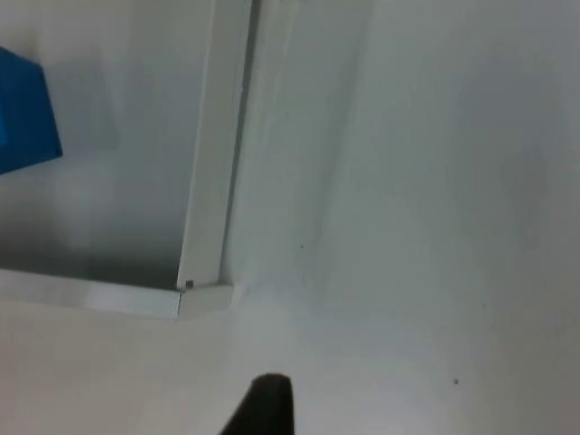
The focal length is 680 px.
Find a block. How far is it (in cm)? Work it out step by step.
Location: (3, 111)
Edge pixels: (12, 53), (12, 170)
Apparent span = 170 - 53 = 117 px
Real span: about 5.9 cm
Distance from the camera = focal length * real span / apparent span = 680 * 5.9 / 117 = 34.3 cm
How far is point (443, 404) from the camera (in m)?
0.327
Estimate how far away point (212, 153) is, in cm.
31.5
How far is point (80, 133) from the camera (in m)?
0.373
